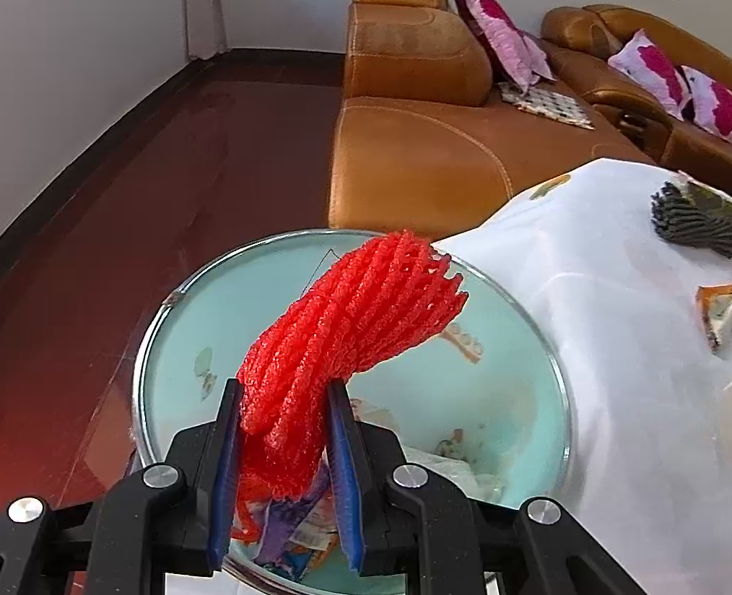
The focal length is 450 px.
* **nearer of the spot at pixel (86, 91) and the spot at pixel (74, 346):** spot at pixel (74, 346)
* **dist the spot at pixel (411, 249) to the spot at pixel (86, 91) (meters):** 1.60
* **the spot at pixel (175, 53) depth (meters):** 1.85
